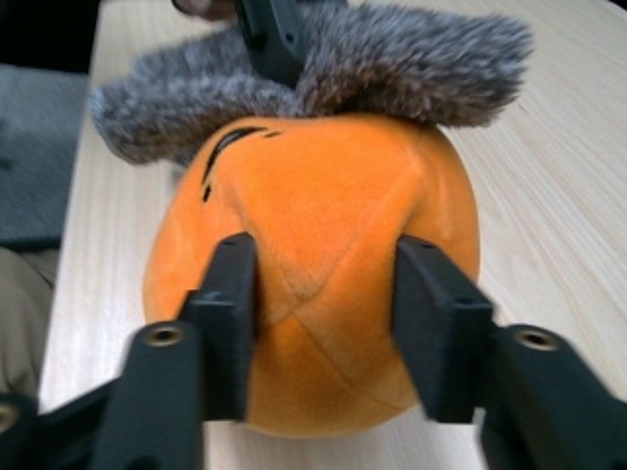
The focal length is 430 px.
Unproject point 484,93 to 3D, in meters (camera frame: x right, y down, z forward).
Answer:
(0.046, -0.039, 0.119)

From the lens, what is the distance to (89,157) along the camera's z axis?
10.31 inches

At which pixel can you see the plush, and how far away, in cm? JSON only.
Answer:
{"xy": [326, 185], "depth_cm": 9.6}

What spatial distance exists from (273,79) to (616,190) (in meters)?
0.280

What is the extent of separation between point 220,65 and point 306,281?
9.5 centimetres

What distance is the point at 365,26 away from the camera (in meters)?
0.127

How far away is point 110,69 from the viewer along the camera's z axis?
0.329 metres

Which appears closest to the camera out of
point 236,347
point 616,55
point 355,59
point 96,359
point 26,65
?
point 236,347

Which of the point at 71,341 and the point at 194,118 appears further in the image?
the point at 71,341

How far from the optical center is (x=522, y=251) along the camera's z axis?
25.9 centimetres

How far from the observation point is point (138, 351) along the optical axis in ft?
0.197

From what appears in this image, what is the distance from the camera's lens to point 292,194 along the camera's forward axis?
0.095 meters

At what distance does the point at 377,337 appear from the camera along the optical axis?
0.094m

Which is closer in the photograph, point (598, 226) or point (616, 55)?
point (598, 226)

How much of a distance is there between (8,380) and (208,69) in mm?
239

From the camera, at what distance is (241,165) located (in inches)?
3.90

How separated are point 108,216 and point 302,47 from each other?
0.159 metres

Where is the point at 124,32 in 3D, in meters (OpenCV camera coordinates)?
(-0.170, -0.182, 0.369)
